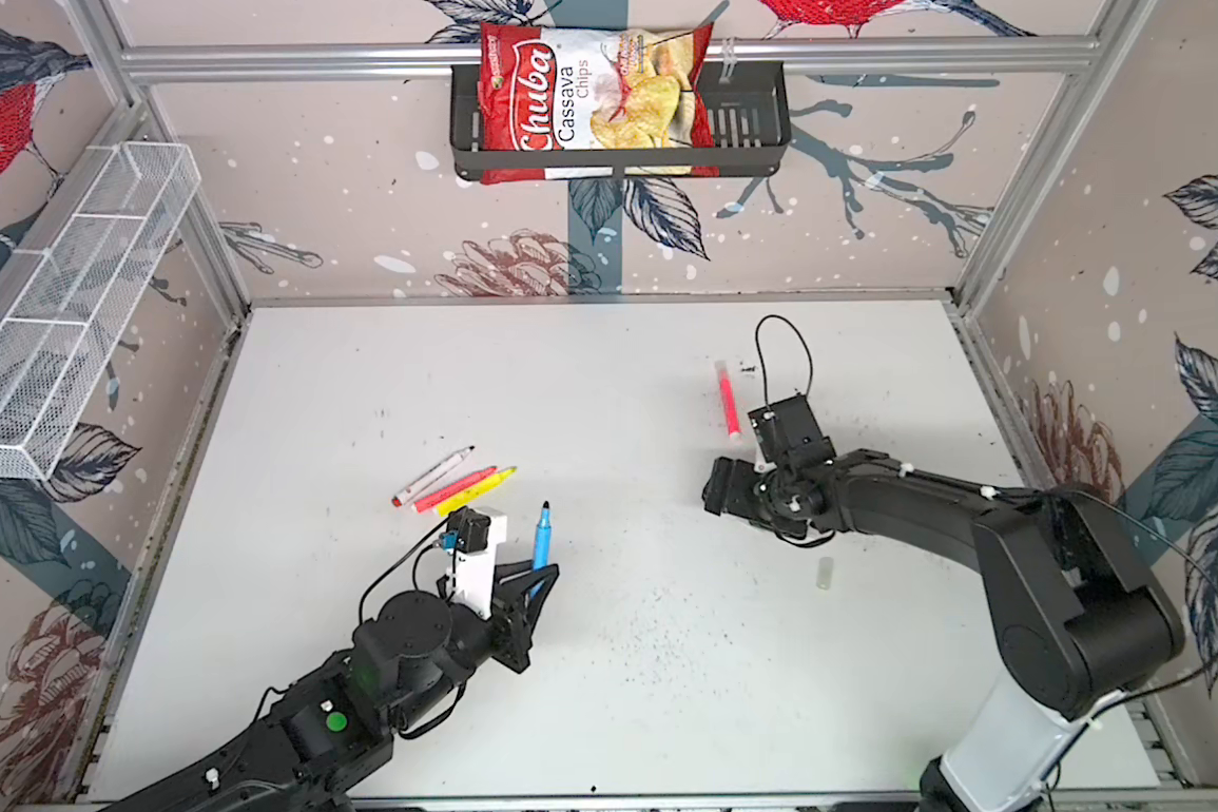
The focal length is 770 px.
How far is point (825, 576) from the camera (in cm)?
92.9
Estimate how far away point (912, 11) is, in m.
0.931
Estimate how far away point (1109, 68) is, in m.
0.944
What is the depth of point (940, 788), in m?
0.668
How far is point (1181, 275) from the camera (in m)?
0.816
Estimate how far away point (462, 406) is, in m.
1.100
